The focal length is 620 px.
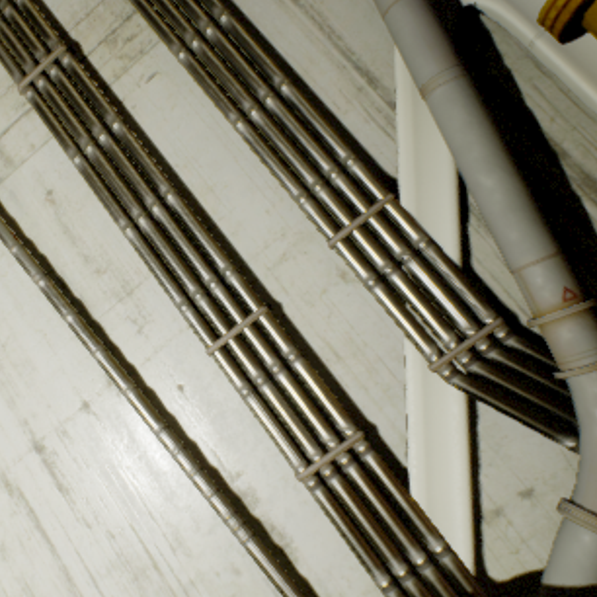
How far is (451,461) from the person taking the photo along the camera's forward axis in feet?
11.3

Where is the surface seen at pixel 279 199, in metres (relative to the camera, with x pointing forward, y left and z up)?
(3.74, 0.14, 0.58)

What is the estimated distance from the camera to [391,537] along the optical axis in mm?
3526

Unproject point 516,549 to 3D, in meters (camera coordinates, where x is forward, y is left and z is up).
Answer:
(3.47, -1.05, -1.27)

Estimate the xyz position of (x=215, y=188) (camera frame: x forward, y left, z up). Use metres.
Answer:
(3.79, 0.53, 0.67)

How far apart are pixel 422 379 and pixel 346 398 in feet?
1.37

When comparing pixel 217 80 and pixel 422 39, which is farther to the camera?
pixel 217 80

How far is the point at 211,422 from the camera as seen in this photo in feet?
12.0

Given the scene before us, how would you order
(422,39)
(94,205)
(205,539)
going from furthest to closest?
(94,205) → (205,539) → (422,39)

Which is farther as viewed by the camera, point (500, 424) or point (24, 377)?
point (24, 377)

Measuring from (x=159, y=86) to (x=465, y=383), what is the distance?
251 cm

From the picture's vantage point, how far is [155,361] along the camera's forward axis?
3.73 m

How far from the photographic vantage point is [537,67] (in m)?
3.68

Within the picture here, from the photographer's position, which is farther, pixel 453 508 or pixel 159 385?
pixel 159 385

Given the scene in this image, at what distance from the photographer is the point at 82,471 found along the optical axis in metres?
3.71

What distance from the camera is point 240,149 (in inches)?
149

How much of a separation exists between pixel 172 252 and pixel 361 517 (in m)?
1.78

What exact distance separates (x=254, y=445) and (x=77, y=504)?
1.19m

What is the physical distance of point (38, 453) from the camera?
374cm

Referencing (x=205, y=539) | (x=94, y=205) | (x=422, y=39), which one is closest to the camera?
(x=422, y=39)

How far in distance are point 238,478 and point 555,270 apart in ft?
6.41

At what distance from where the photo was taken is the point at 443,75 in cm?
333

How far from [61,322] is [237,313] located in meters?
1.19
